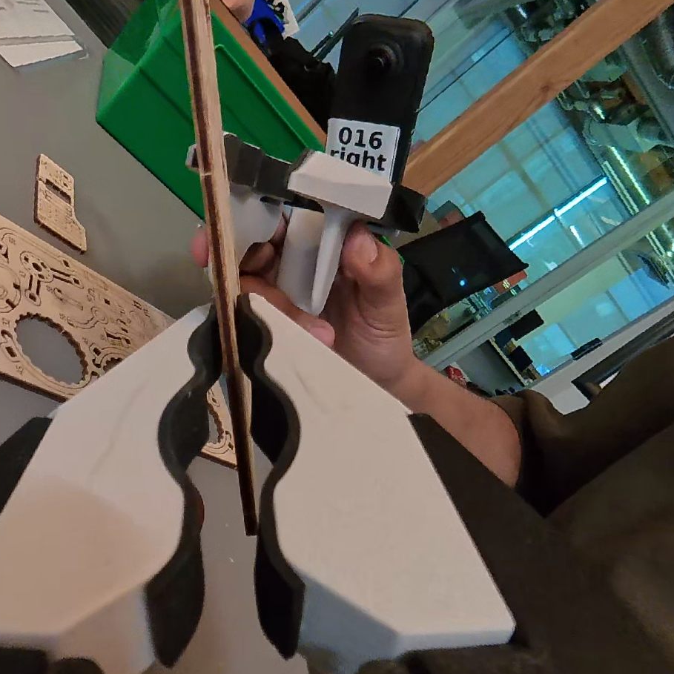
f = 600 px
> Estimate how far from the lens the green bin located at (165, 101) is. Give it in meters. Leave out the unit.
0.418
> I'd like the distance from the camera to the spot at pixel (476, 364). Give it in meters. Leave out the unit.
4.856
> Need depth of the spot at pixel (530, 517) from the camera. Give it in meters. Leave out the unit.
0.083
> Tell me the distance from the viewpoint to the spot at pixel (381, 406). Give it in meters. Leave out the unit.
0.099
> the spot at pixel (107, 606) vs the spot at pixel (432, 302), which is further away
spot at pixel (432, 302)
